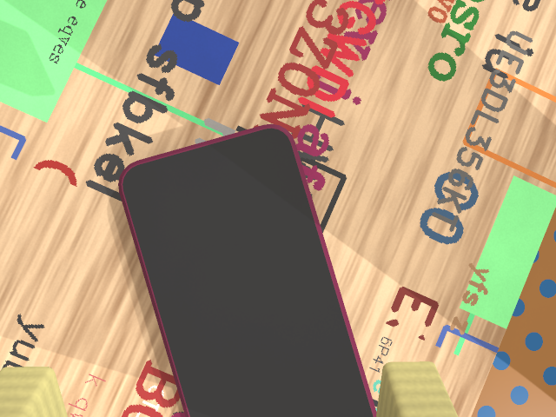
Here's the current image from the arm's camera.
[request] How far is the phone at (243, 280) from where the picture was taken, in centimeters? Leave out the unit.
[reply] 16.5
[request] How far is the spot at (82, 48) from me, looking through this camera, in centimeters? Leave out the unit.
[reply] 17.2
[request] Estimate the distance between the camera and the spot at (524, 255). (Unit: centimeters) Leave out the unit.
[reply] 18.2
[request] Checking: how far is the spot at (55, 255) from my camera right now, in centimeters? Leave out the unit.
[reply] 16.8
